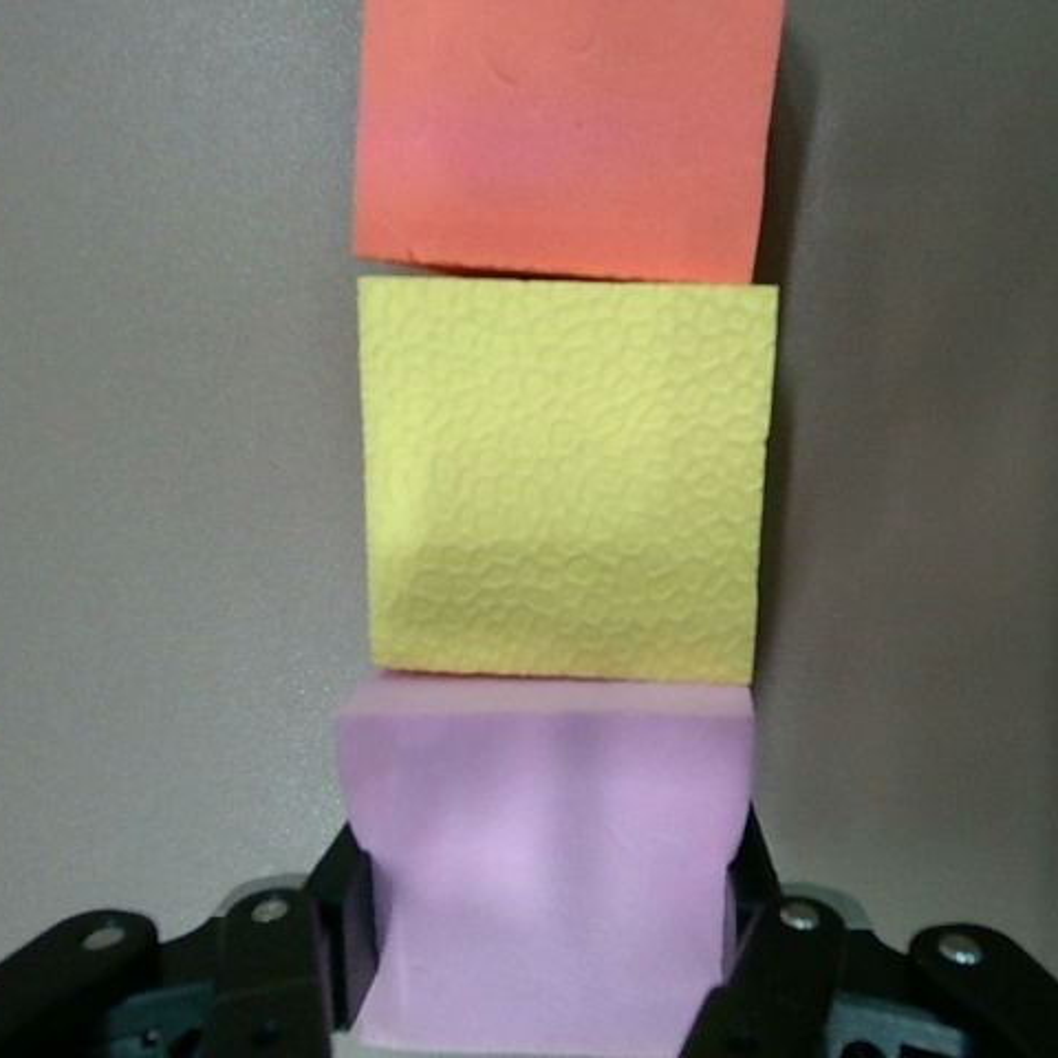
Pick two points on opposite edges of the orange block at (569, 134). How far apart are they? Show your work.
Real size ~ 5.7 cm
Endpoints: (358, 125), (767, 143)
Size in the image = sqrt((767 - 358)**2 + (143 - 125)**2) = 409 px
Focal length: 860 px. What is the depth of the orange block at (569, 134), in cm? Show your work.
Distance from the camera = focal length * real size / size in the image = 860 * 5.7 / 409 = 12.0 cm
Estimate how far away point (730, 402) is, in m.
0.12
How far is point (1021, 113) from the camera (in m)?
0.17
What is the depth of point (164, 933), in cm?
21.3
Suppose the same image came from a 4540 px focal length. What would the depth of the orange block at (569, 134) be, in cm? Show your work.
Distance from the camera = focal length * real size / size in the image = 4540 * 5.7 / 409 = 63.3 cm
